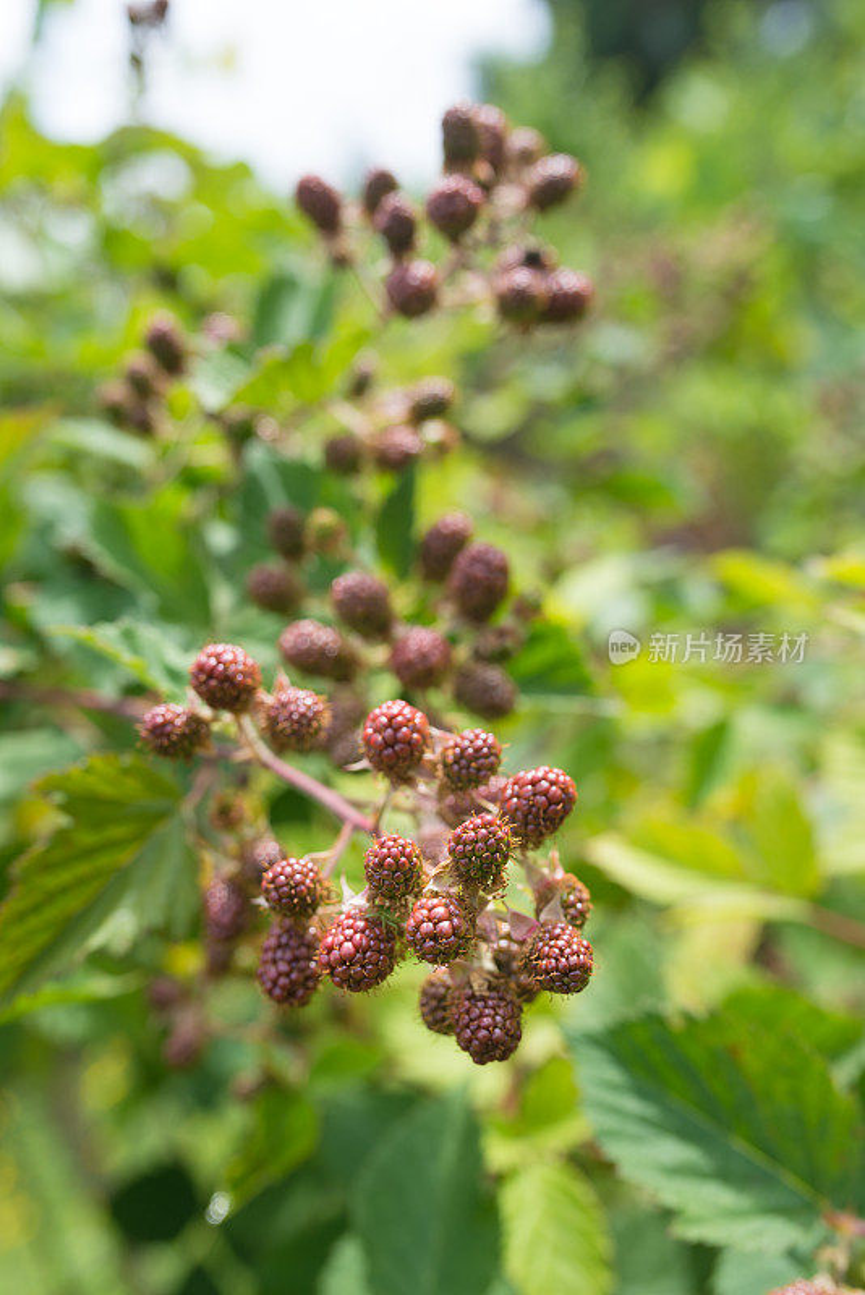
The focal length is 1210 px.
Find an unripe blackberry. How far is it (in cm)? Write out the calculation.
Location: (289, 963)
Endpoints: (287, 920), (290, 1006)
Apparent size = √((290 - 287)² + (1006 - 920)²) = 86 px
Real size ≈ 1.7 cm
Depth = focal length × real size / apparent size = 1210 × 1.7 / 86 = 23.9 cm
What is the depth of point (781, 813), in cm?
42.7
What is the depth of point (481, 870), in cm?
21.7
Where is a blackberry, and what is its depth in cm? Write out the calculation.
Location: (488, 1023)
Endpoints: (481, 991), (494, 1061)
Apparent size = √((494 - 481)² + (1061 - 991)²) = 71 px
Real size ≈ 1.3 cm
Depth = focal length × real size / apparent size = 1210 × 1.3 / 71 = 22.2 cm
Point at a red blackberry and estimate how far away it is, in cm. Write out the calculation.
Location: (358, 951)
Endpoints: (347, 988), (368, 913)
Apparent size = √((368 - 347)² + (988 - 913)²) = 78 px
Real size ≈ 1.4 cm
Depth = focal length × real size / apparent size = 1210 × 1.4 / 78 = 21.7 cm
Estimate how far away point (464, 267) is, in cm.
37.1
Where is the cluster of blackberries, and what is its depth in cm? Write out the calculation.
Location: (464, 224)
Endpoints: (298, 204), (590, 282)
Apparent size = √((590 - 298)² + (282 - 204)²) = 302 px
Real size ≈ 8.9 cm
Depth = focal length × real size / apparent size = 1210 × 8.9 / 302 = 35.7 cm
